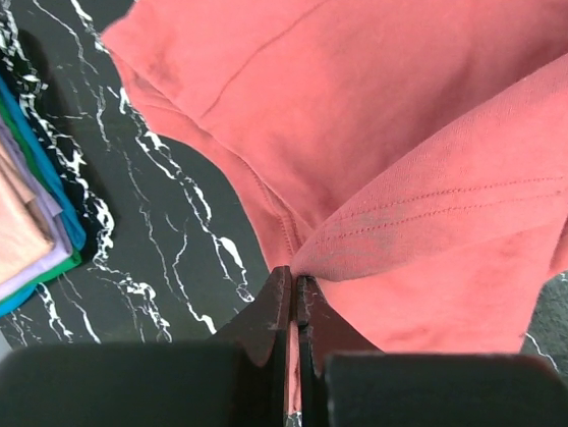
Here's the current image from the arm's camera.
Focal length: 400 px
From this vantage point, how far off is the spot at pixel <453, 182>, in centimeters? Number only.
15.3
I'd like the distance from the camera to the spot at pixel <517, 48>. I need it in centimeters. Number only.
18.3
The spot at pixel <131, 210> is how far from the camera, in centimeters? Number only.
32.8
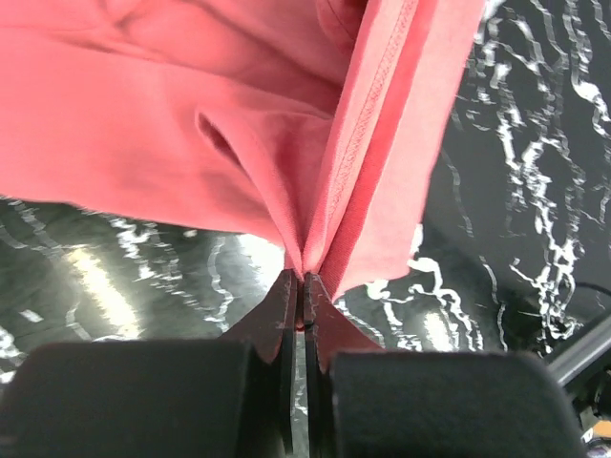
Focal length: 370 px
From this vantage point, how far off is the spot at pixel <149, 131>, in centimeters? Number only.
20.9
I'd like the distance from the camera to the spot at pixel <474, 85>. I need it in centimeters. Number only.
29.2
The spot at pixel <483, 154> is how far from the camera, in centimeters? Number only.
30.7
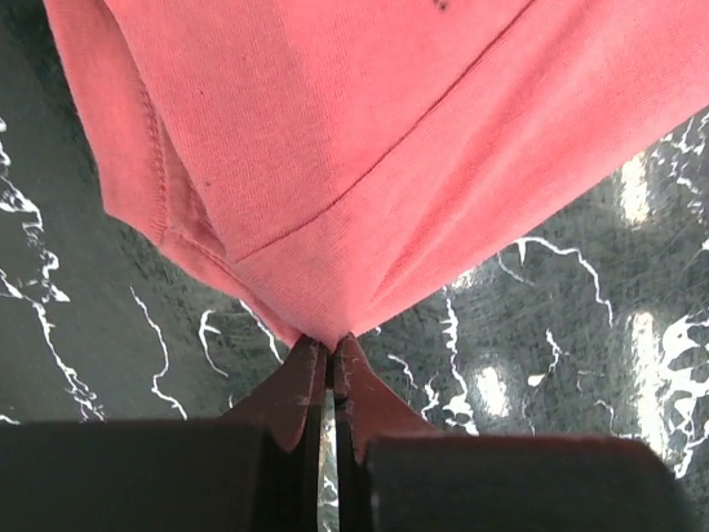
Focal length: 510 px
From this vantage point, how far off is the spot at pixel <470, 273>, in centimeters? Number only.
17.2
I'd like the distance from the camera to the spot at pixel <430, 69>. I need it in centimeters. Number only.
13.2
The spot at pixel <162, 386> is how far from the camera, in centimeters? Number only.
17.8
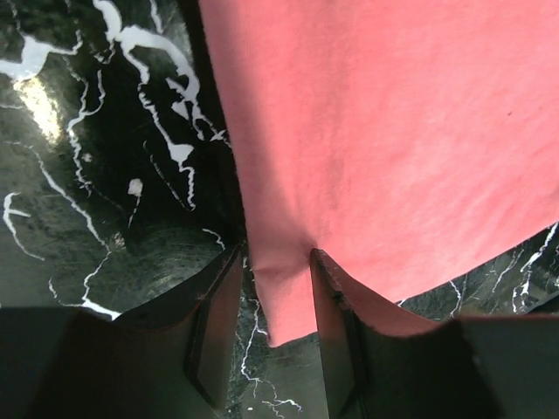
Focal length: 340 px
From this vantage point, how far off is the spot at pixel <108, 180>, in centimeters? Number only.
11.9
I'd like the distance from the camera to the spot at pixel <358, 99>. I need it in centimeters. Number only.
12.7
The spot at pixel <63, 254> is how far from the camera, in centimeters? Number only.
12.5
